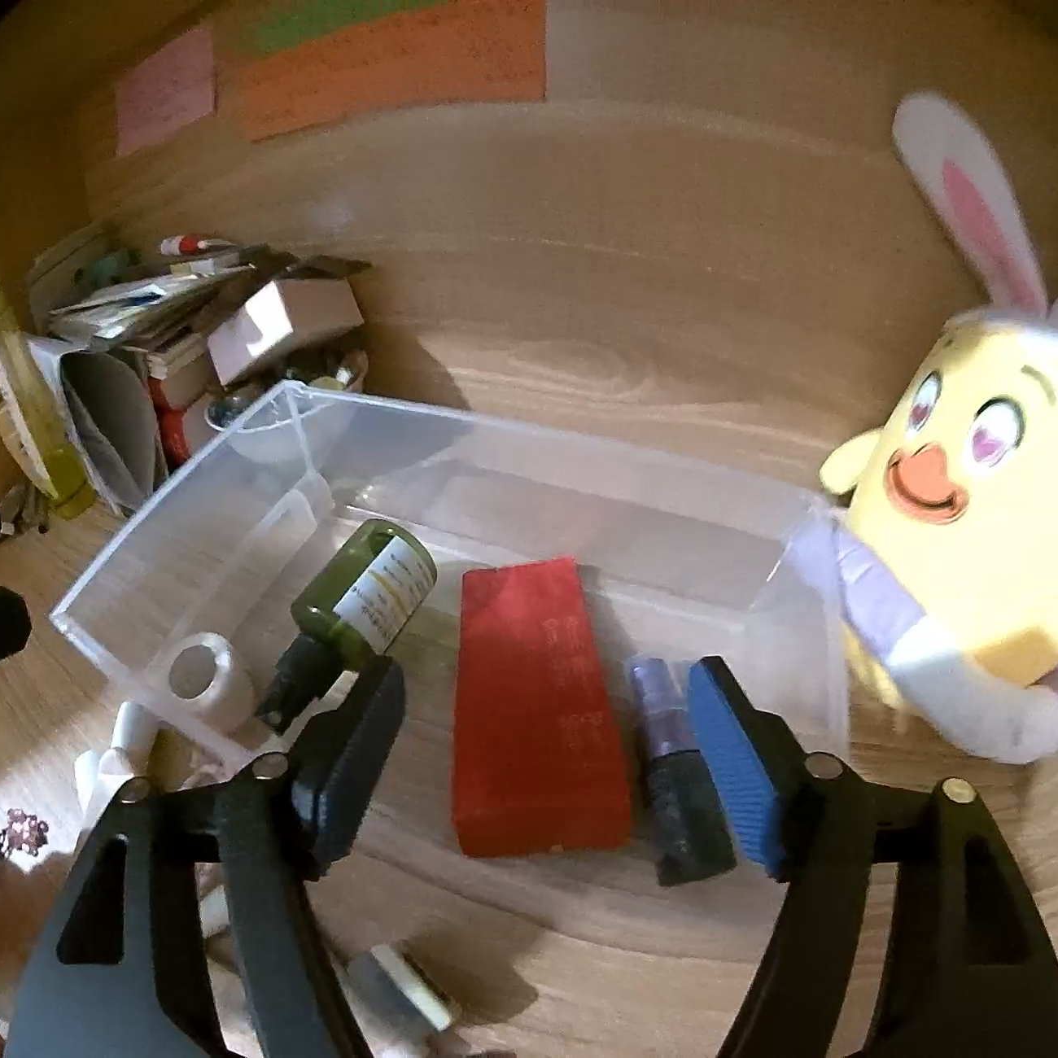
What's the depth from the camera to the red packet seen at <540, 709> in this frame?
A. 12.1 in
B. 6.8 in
B. 6.8 in

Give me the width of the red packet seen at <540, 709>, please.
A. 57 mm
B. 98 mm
A. 57 mm

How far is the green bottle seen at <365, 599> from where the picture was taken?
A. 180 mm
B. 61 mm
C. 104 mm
A. 180 mm

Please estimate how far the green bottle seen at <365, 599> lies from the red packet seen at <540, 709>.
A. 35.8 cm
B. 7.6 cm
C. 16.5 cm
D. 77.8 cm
B. 7.6 cm

